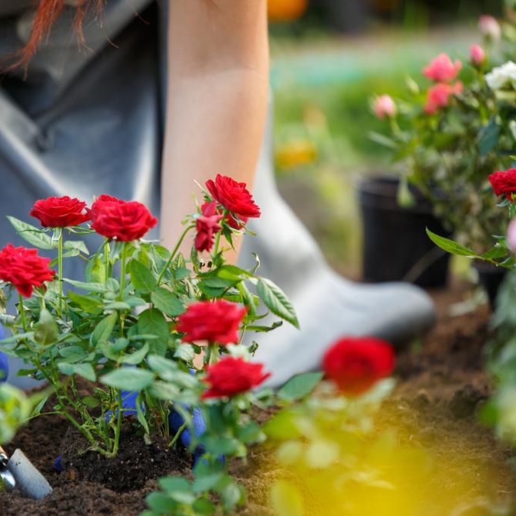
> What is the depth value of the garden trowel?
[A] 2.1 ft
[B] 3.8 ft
B
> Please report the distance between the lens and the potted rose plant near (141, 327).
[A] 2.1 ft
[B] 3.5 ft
B
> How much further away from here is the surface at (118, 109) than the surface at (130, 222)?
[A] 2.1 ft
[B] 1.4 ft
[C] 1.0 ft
A
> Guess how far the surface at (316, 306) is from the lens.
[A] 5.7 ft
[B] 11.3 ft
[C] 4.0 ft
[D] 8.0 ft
A
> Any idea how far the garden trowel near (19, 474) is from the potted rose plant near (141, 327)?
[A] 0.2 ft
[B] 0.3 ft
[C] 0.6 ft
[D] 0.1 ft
C
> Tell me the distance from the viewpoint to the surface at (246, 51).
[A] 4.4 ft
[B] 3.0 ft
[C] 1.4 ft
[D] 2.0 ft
A
